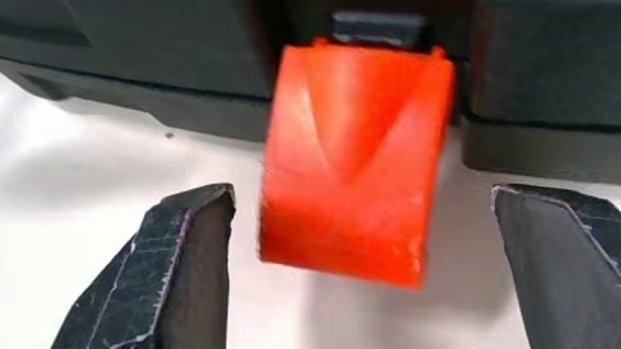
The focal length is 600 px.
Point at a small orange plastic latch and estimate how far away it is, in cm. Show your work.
Location: (359, 119)
Endpoints: (334, 271), (371, 48)
Size in the image = √((371 - 334)² + (271 - 48)²) = 226 px
Actual size ≈ 3.6 cm
Distance from the camera = focal length · actual size / size in the image = 600 · 3.6 / 226 = 9.6 cm
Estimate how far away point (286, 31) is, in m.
0.108
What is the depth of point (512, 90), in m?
0.095
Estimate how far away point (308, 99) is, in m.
0.099
